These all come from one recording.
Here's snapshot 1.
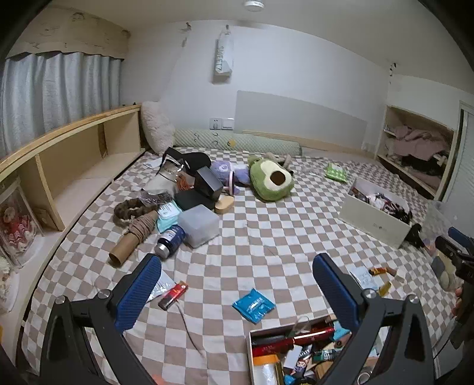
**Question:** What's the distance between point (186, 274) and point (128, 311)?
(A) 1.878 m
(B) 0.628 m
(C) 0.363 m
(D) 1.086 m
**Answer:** (C) 0.363 m

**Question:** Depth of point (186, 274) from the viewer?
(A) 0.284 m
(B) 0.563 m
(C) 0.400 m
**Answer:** (C) 0.400 m

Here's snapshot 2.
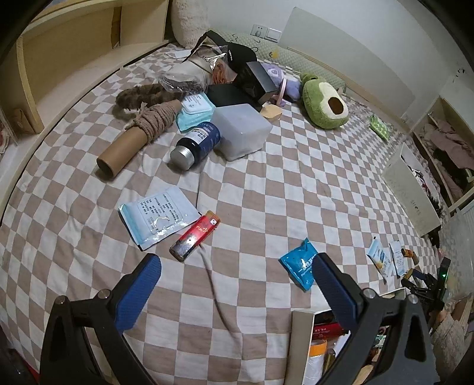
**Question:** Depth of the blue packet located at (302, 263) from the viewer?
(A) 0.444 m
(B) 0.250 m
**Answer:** (B) 0.250 m

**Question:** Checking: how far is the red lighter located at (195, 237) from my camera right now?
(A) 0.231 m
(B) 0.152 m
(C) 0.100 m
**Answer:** (A) 0.231 m

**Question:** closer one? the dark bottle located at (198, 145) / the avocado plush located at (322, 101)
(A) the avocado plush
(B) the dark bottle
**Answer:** (B) the dark bottle

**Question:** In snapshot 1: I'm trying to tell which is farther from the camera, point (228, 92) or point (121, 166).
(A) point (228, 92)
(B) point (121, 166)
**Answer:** (A) point (228, 92)

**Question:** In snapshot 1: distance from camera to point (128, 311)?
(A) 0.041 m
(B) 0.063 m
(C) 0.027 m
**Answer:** (B) 0.063 m

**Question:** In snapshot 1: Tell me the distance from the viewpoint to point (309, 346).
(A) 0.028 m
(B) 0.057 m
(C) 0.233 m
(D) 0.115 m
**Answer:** (C) 0.233 m

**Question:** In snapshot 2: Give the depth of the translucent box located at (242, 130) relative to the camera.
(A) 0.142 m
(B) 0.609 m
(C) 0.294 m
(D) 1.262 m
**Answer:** (C) 0.294 m

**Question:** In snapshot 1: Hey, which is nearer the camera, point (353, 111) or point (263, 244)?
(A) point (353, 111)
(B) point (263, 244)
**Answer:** (B) point (263, 244)

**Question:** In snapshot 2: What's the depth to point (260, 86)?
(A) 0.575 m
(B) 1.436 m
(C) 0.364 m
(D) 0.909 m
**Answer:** (C) 0.364 m

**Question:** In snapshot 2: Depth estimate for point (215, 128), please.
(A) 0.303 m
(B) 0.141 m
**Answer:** (A) 0.303 m

